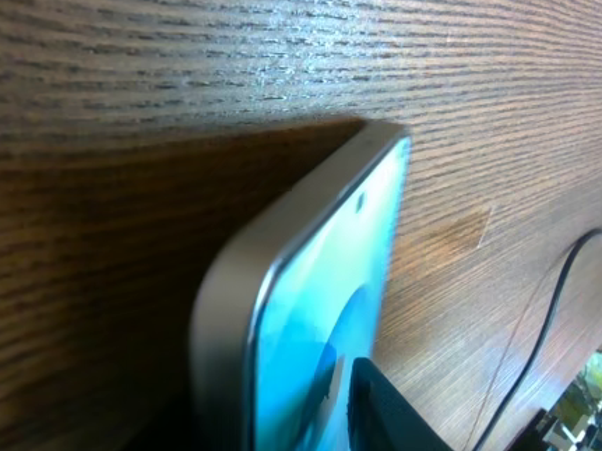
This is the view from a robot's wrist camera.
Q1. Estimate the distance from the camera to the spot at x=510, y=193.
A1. 176 mm.

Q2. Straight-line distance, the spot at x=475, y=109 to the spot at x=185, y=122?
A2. 93 mm.

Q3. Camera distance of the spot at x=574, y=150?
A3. 211 mm.

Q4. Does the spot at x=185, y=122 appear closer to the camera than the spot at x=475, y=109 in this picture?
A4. Yes.

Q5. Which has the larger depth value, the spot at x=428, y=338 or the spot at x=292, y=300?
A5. The spot at x=428, y=338.

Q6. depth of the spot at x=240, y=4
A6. 67 mm.

